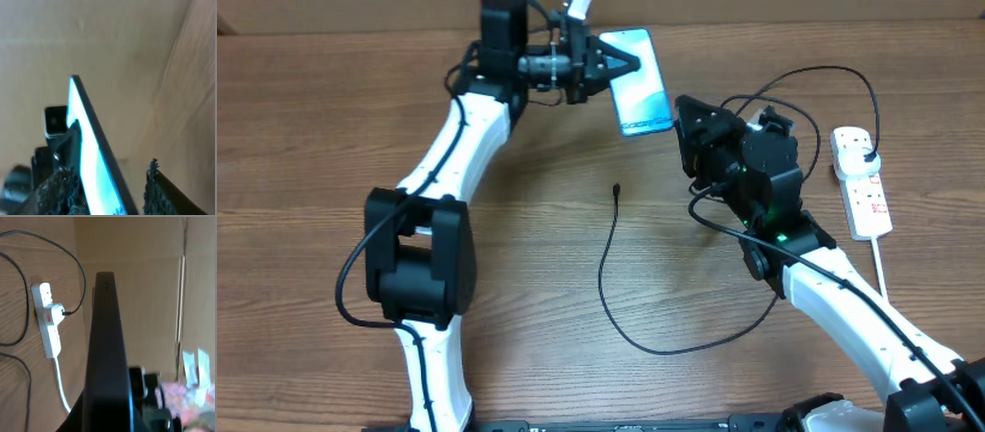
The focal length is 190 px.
Operator: The phone at (95, 155), left or right of the fingertips, and how much?
Robot: left: 0.011 metres
Operator: How far in the gripper's pointing direction does the phone at (95, 155) lie beyond the fingertips?
Robot: 0.034 metres
